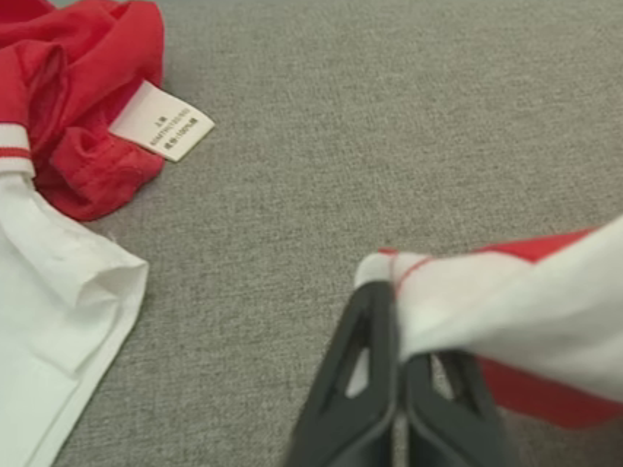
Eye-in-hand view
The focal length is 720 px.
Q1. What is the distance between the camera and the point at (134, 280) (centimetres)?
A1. 19.0

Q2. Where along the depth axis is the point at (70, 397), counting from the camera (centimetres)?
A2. 17.3

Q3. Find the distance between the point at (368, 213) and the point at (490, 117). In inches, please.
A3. 2.6

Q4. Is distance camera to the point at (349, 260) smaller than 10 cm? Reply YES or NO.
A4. NO.

